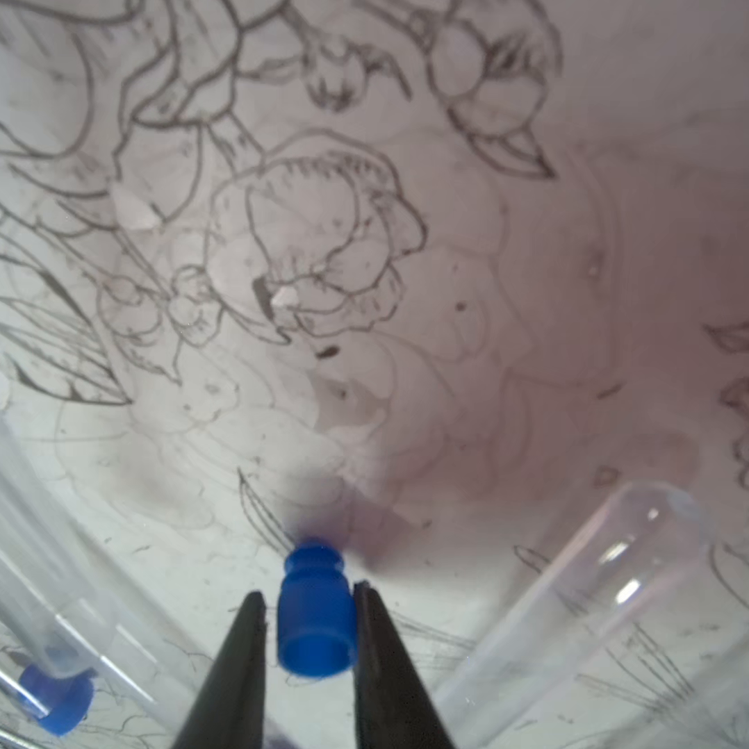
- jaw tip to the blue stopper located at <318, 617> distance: 0.9 cm
